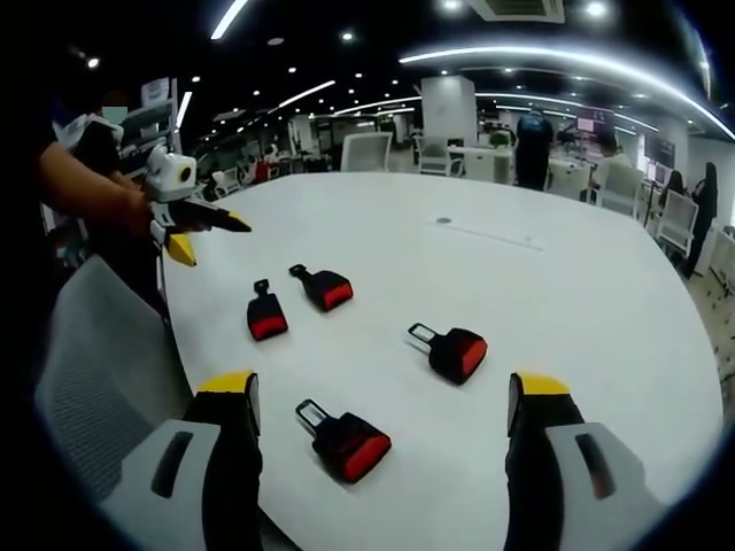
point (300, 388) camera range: 23 centimetres
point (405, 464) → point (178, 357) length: 35 centimetres
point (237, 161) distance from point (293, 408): 723 centimetres
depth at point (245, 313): 35 centimetres
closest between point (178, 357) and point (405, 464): point (405, 464)
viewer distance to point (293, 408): 21 centimetres
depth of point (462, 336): 23 centimetres
